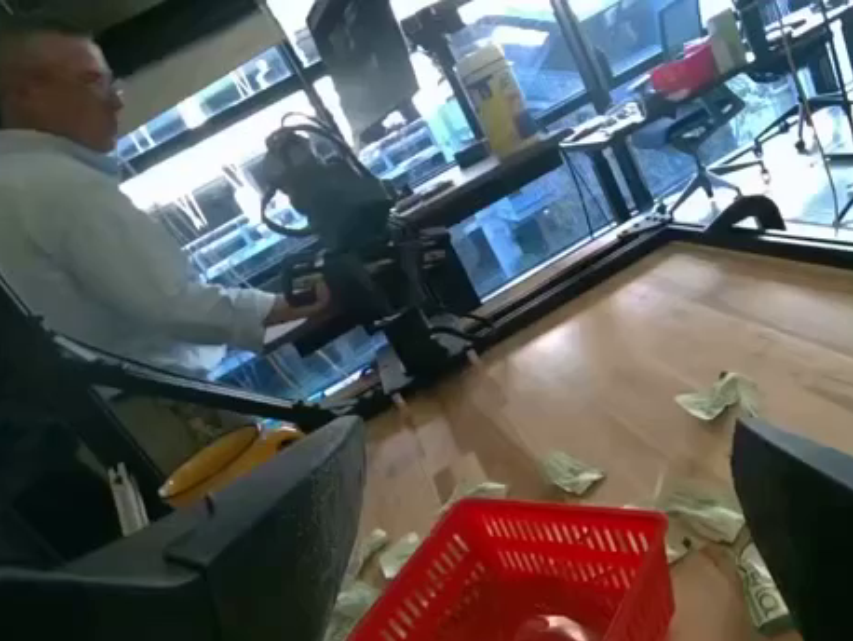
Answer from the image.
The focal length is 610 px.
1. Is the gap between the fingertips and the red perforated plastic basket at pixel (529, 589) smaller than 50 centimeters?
yes
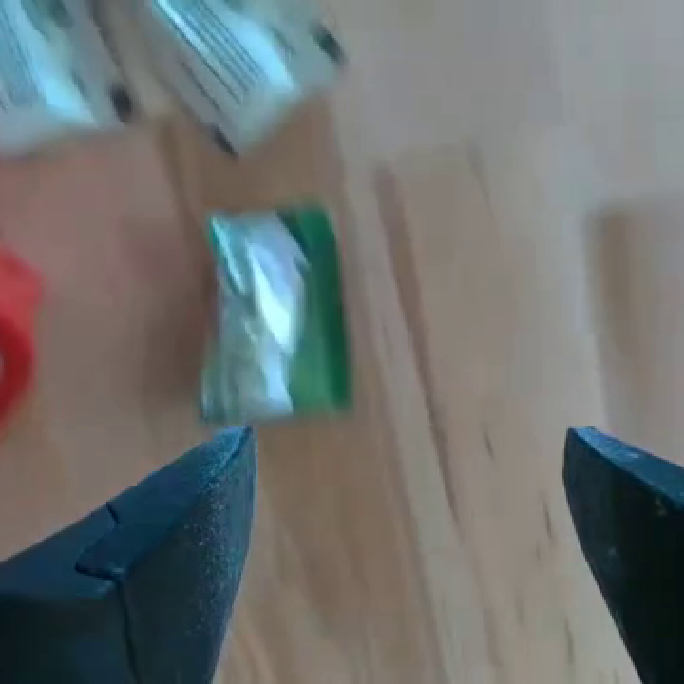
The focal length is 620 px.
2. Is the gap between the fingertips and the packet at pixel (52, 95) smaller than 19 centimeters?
yes
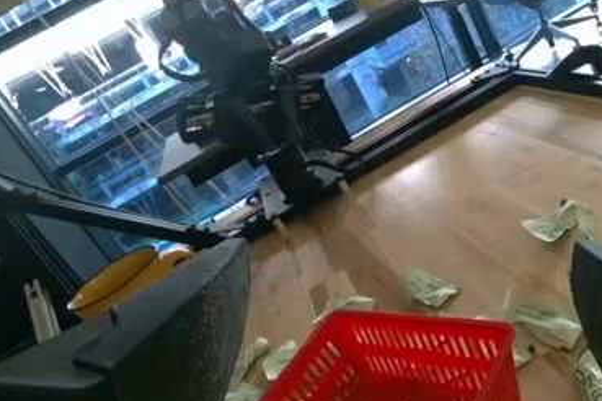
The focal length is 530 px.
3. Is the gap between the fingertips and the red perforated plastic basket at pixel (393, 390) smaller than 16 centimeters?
no
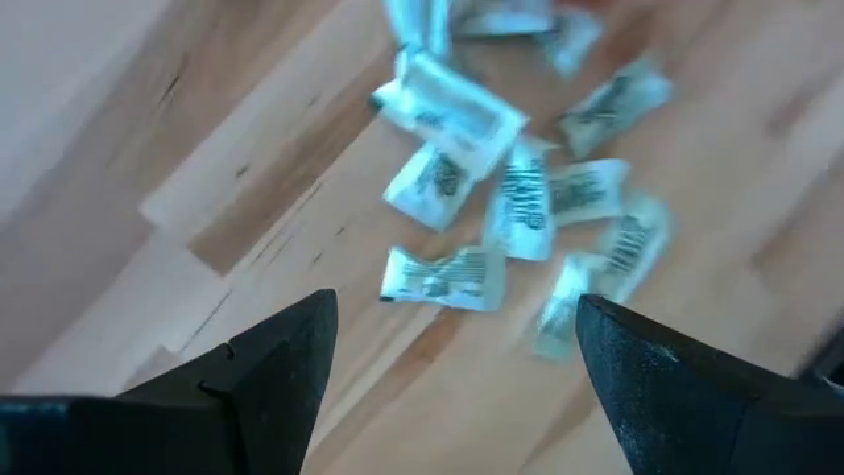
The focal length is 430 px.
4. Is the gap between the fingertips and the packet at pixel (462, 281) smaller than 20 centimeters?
yes
